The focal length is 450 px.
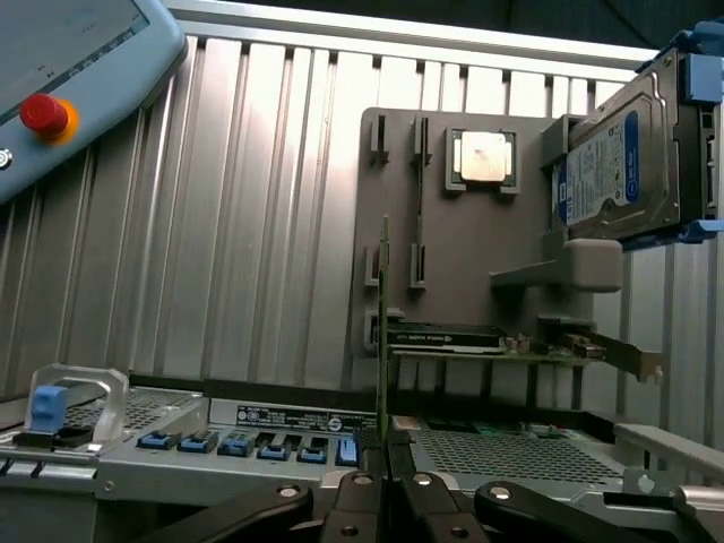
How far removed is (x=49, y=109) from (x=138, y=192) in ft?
0.282

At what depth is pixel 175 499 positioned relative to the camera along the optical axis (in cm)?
20.4

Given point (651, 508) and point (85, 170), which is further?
point (85, 170)

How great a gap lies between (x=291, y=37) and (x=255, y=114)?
0.260 feet

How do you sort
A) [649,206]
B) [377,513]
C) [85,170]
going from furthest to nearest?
[85,170], [649,206], [377,513]

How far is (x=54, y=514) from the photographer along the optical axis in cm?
20.5

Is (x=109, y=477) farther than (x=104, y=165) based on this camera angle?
No

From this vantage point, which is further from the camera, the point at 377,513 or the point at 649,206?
the point at 649,206

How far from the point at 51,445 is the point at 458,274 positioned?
29.5cm

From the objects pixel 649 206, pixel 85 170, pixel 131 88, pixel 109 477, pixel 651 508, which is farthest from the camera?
pixel 85 170

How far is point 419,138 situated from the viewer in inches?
14.40

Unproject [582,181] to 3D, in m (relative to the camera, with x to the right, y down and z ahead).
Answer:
(0.165, -0.071, 0.331)

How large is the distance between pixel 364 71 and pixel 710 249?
1.157 feet

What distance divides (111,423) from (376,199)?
0.254m

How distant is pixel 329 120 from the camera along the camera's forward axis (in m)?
0.396

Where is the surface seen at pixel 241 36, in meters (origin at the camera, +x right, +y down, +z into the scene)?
(-0.108, -0.217, 0.399)

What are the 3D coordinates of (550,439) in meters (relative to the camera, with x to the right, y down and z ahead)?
(0.137, 0.117, 0.319)

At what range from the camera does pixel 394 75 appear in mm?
402

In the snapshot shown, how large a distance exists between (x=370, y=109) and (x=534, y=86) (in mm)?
153

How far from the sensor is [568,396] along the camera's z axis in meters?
0.385

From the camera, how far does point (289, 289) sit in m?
0.380

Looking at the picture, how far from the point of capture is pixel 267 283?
1.247 feet

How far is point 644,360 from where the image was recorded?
0.259 m
